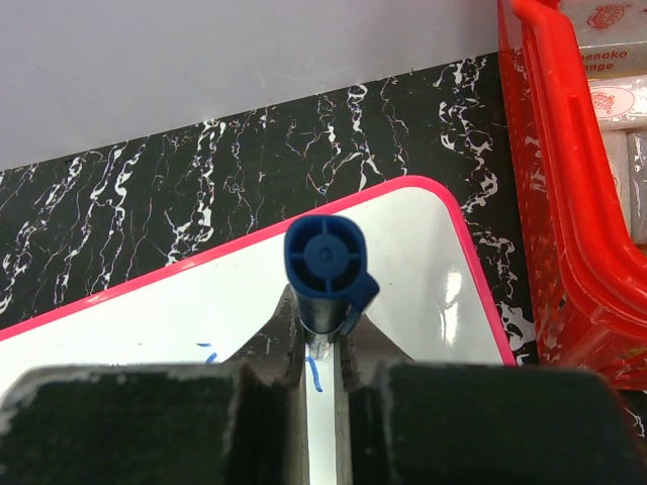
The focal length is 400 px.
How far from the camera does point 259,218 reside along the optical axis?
0.46 m

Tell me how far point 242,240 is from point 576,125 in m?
0.16

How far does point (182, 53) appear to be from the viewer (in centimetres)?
49.1

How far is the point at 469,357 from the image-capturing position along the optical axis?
0.21 meters

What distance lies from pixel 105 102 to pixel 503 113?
52.6 centimetres

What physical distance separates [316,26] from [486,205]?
0.948 ft

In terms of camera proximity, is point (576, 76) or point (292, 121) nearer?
point (576, 76)

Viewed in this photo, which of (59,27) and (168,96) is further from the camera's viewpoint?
(168,96)

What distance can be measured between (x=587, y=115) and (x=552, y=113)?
1.0 cm

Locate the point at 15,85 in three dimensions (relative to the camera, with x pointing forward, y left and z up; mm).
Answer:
(525, 418, 217)

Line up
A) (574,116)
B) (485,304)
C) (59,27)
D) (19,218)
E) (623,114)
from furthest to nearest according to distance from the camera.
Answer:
(19,218) > (59,27) > (623,114) > (485,304) > (574,116)

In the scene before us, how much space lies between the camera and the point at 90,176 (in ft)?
1.95

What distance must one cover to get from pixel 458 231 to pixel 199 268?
0.14 metres

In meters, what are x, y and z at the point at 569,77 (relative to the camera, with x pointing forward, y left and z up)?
(0.133, -0.082, 0.058)

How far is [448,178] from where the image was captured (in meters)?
0.42

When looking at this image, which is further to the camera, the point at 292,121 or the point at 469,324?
the point at 292,121

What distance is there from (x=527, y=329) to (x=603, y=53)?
0.715ft

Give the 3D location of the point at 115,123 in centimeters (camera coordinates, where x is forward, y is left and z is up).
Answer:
(58.6, 31.6, 18.4)

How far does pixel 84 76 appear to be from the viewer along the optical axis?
51.5cm

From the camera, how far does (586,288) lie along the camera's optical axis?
0.351ft

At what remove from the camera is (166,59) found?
49.8 cm

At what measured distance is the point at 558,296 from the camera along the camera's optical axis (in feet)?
0.67

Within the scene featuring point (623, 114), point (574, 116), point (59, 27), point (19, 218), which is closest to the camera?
point (574, 116)
